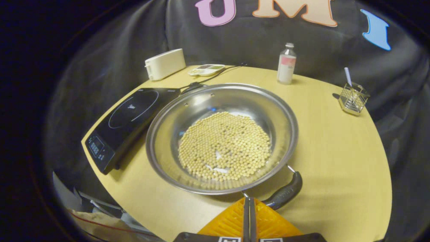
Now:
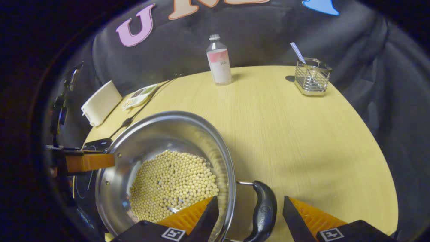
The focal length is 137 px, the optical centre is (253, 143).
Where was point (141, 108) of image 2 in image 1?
[209, 79]
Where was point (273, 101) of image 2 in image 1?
[319, 107]
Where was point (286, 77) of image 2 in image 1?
[333, 93]
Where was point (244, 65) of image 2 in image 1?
[302, 74]
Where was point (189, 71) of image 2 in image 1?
[255, 65]
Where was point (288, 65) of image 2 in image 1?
[337, 85]
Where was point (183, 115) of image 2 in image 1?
[267, 93]
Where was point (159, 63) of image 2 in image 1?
[230, 48]
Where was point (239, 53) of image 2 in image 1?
[302, 63]
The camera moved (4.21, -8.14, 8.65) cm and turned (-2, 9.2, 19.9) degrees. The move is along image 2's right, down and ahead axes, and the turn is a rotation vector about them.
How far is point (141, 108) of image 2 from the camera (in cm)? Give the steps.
Same point in image 1: (209, 79)
Lens distortion: too large to triangulate
Depth ≈ 36.4 cm
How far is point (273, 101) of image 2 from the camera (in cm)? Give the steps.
Same point in image 1: (319, 107)
Lens distortion: too large to triangulate
Depth ≈ 34.9 cm
